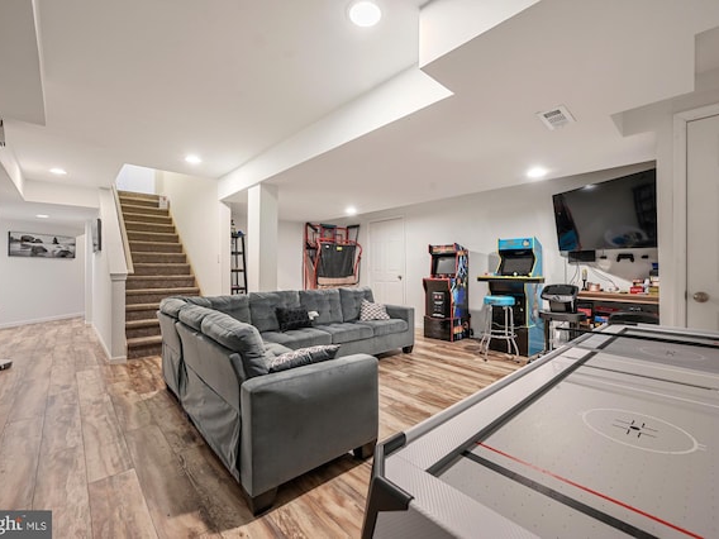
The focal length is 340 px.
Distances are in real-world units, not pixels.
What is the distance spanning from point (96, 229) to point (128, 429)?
14.9 feet

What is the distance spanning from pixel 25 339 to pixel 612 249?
8.35 metres

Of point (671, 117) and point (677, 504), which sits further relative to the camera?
point (671, 117)

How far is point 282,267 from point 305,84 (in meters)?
5.31

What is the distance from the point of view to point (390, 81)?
2.37 metres

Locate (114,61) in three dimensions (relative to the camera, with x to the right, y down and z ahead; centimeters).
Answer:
(-157, -134, 220)

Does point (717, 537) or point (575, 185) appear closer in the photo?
point (717, 537)

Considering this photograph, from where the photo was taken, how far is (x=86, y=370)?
383 cm

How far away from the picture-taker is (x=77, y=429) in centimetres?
243

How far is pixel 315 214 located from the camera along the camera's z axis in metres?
6.64

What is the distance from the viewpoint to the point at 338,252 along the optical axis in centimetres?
735

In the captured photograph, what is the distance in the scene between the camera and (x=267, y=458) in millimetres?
1634

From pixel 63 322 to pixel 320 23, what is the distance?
822 cm

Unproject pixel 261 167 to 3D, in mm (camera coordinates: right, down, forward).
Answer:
(-1148, -1200, 3988)

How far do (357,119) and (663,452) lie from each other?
2.60 meters

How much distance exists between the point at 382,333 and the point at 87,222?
259 inches

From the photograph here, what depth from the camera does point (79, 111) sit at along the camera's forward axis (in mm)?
2889

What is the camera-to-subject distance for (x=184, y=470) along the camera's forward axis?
6.38 ft

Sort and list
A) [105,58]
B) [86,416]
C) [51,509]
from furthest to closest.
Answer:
[86,416], [105,58], [51,509]

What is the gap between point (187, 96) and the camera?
8.63 feet

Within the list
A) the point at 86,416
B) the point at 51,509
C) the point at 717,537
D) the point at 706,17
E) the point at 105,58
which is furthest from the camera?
the point at 86,416

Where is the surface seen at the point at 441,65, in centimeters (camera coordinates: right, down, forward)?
(42, -104, 169)

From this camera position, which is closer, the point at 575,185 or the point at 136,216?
the point at 575,185
